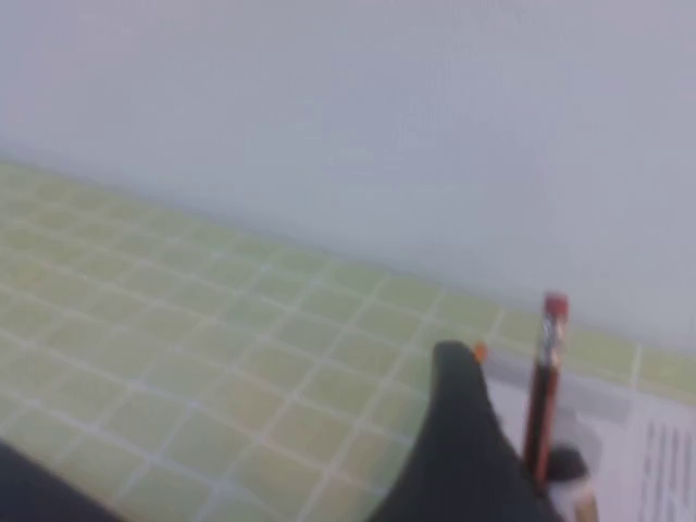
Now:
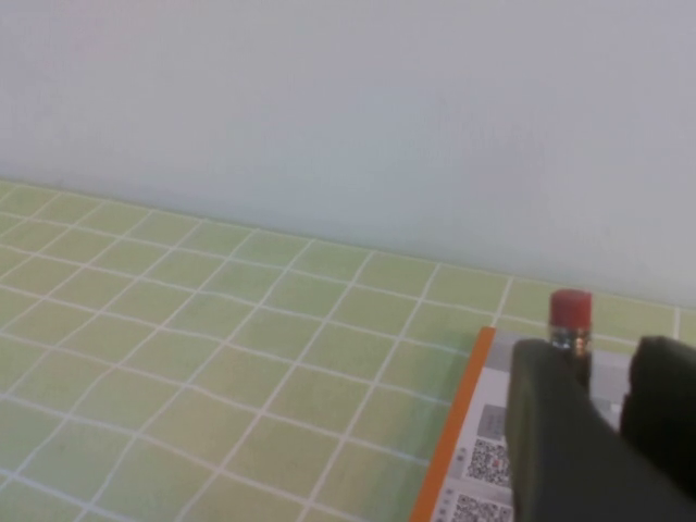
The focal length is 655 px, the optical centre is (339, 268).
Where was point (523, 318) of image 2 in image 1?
[511, 340]
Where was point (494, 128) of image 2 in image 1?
[502, 182]
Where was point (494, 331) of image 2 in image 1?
[487, 348]
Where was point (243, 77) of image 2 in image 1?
[295, 116]
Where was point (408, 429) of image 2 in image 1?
[411, 420]
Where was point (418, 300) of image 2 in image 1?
[425, 318]
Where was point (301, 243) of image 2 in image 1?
[328, 259]
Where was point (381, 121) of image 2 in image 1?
[408, 165]
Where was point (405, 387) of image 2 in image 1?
[410, 388]
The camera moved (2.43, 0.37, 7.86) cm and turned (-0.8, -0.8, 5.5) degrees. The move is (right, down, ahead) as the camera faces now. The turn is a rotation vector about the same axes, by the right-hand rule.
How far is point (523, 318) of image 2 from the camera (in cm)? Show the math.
Match in image 1: (511, 340)
Lens distortion: small
With the camera's turn undone = (511, 340) rotated by (0.8, 0.8, -5.5) degrees = (526, 314)
Parallax in y = 314 - 318 = -4 px, too small to triangulate
Depth ≈ 38.8 cm
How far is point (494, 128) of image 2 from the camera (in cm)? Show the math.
Match in image 1: (502, 182)
Lens distortion: small
With the camera's turn undone = (502, 182) rotated by (0.8, 0.8, -5.5) degrees = (503, 157)
Parallax in y = 157 - 128 = 29 px
Pixels from centre = 157 - 268 = -111 px
Depth = (focal length × move down - pixels from centre × move ahead) / parallax = (655 × 0.37 - (-111) × 7.86) / 29 = (242.35 - (-872.46)) / 29 = 1114.81 / 29 = 38.4 cm
